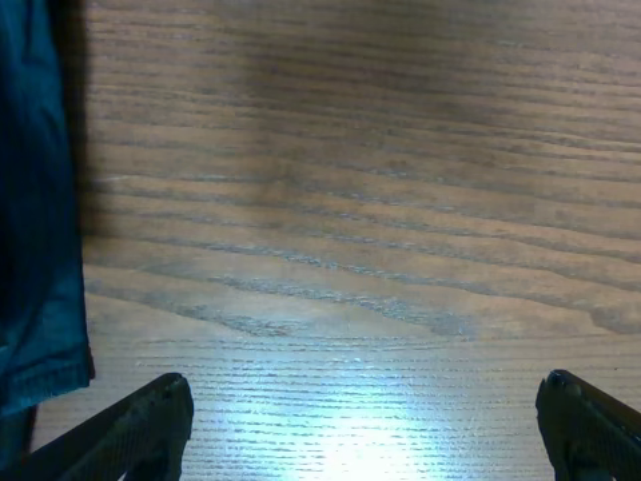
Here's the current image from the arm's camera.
How far is the dark fabric at column 11, row 334 from the end of the gripper fingers? -> 14.9 centimeters
